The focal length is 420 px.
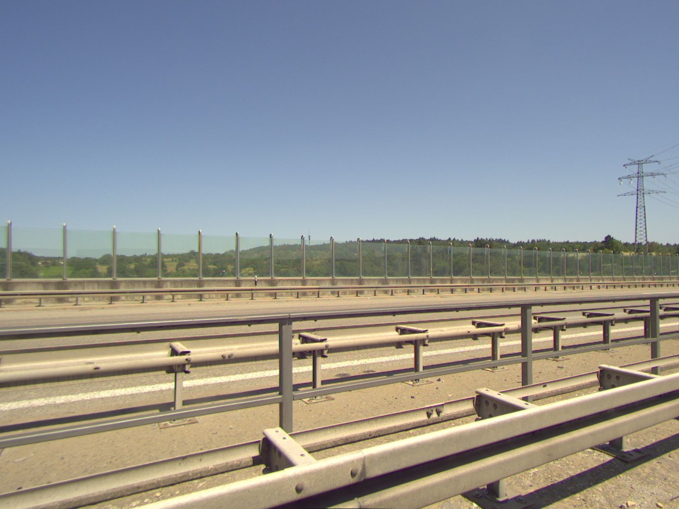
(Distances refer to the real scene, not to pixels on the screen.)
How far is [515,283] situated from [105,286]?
1169 inches

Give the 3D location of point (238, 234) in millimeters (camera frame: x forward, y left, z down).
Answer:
(23528, 5656, -1070)

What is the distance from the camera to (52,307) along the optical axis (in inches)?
694

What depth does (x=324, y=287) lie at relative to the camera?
2447 cm

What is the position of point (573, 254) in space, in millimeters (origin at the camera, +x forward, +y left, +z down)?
(38870, -21999, 0)

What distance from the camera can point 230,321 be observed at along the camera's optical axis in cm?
1192

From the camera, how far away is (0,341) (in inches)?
338

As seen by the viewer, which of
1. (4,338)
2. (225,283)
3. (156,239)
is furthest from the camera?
(225,283)

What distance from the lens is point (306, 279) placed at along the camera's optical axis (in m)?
25.3

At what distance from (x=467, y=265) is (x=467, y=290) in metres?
3.14

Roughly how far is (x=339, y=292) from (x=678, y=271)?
1844 inches

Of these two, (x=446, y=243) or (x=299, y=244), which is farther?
(x=446, y=243)

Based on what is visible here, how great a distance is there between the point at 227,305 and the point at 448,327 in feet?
47.4

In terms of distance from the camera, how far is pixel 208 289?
70.0ft

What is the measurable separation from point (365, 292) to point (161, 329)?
17190mm

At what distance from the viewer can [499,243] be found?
34181 mm

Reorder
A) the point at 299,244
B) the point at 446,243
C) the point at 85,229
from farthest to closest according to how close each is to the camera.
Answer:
the point at 446,243 > the point at 299,244 > the point at 85,229

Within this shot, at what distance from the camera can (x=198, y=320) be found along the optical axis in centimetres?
1245

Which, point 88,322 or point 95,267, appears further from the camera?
point 95,267

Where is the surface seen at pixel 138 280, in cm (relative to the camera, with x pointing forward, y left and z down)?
(2087, 991, 122)

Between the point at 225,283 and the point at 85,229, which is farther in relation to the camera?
the point at 225,283

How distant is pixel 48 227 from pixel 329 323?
610 inches

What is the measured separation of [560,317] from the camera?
263 inches
